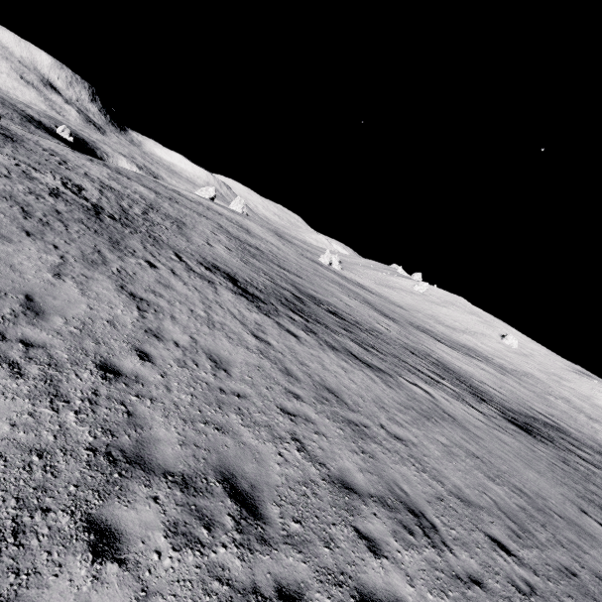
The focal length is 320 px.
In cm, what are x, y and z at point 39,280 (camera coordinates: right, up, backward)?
(-642, 50, -784)

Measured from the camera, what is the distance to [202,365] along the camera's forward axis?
26.2 feet

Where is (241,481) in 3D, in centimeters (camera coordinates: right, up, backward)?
(-98, -300, -522)

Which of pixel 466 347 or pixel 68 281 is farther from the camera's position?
pixel 466 347

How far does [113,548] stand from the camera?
3.48 metres

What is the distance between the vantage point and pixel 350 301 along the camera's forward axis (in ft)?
124

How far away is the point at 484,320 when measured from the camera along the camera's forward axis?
78201 millimetres

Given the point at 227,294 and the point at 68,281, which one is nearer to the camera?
the point at 68,281

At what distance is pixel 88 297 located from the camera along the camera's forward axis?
8280mm

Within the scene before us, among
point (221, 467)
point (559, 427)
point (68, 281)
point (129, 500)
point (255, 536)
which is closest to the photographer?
point (129, 500)

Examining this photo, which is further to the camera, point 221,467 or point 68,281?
point 68,281

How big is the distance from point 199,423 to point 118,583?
9.23 ft

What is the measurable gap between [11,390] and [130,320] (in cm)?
364

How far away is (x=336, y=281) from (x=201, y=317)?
139ft

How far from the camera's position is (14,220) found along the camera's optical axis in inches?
406

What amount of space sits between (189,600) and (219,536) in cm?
82

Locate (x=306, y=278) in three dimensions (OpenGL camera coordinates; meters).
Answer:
(0.71, 2.65, -37.60)

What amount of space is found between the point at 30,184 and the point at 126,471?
16.5m

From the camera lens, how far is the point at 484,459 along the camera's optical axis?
11715mm

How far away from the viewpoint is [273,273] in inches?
1112

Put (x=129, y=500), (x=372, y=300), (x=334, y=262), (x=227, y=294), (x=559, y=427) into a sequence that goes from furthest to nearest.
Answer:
(x=334, y=262) → (x=372, y=300) → (x=559, y=427) → (x=227, y=294) → (x=129, y=500)

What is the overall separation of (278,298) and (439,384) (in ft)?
38.3

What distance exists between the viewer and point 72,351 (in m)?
6.09
